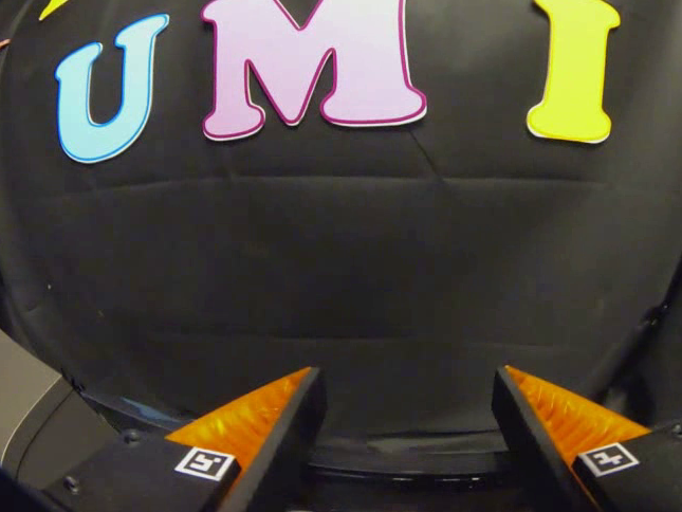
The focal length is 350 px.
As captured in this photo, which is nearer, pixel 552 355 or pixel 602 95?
pixel 602 95

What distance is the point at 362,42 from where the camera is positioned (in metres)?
0.415

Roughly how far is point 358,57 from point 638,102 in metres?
0.473

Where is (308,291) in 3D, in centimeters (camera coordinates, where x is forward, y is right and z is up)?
(61.0, -5.9, -7.1)

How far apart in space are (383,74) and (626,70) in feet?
1.364

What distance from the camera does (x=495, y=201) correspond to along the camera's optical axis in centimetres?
49.0

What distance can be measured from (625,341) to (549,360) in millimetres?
201

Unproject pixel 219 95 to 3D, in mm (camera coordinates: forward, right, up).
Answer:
(481, -210, 288)

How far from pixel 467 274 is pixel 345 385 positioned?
385 mm

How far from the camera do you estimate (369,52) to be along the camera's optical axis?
0.420 m

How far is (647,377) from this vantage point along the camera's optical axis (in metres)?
0.523

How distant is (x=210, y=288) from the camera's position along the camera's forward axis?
64.0cm

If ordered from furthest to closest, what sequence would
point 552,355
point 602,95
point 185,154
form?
point 552,355 → point 185,154 → point 602,95

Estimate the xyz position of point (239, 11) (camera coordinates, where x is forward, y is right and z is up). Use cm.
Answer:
(40.7, -19.4, 44.5)

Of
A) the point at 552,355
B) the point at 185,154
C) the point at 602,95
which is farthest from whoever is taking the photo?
the point at 552,355

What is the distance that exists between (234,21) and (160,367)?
887 mm

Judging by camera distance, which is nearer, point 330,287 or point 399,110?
point 399,110

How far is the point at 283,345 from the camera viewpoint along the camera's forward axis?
2.217ft

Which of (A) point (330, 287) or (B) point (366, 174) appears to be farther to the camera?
(A) point (330, 287)

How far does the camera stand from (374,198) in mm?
519

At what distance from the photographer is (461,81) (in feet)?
1.373

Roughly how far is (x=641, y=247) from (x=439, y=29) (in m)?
0.570

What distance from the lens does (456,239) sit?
52.7cm
